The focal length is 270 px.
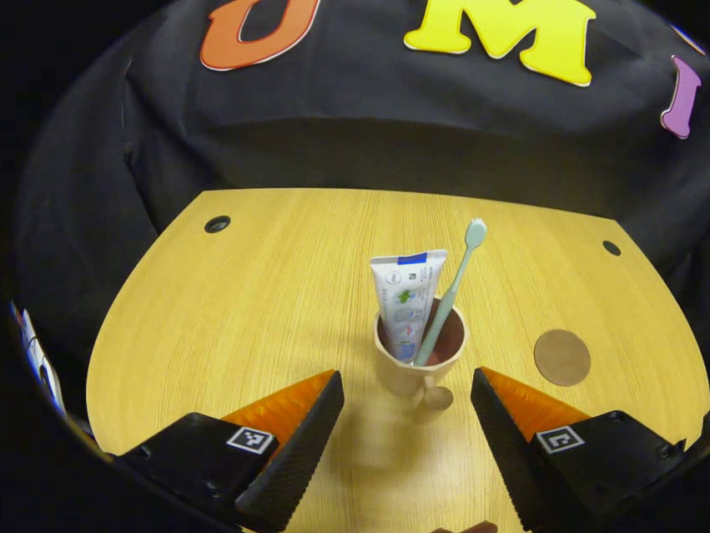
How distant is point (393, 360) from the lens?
0.603 feet

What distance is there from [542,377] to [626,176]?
0.63 m

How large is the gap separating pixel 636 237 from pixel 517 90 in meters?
0.69

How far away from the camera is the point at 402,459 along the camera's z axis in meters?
0.20

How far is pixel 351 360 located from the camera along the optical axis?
11.37 inches

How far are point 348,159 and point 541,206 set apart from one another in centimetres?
48.7

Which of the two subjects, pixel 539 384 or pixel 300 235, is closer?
pixel 539 384

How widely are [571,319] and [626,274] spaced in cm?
26.9

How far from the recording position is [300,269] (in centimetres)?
40.2

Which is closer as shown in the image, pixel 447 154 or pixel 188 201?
pixel 447 154

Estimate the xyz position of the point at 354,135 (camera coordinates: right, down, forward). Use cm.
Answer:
(-1.4, -29.4, 47.7)

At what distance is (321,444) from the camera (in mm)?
104

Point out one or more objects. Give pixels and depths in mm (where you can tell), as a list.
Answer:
- beige cup (406, 370): 184 mm
- round brown coaster (561, 357): 255 mm
- light wooden desktop (258, 312): 342 mm
- pale green toothbrush (439, 319)
- white toothpaste tube (406, 298): 176 mm

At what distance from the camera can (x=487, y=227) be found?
46.6 cm

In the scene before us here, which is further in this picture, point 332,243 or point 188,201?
point 188,201

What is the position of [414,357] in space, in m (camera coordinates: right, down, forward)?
(0.049, 0.091, 0.219)

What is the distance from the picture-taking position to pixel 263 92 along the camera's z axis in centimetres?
41.8

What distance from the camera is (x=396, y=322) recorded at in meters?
0.19
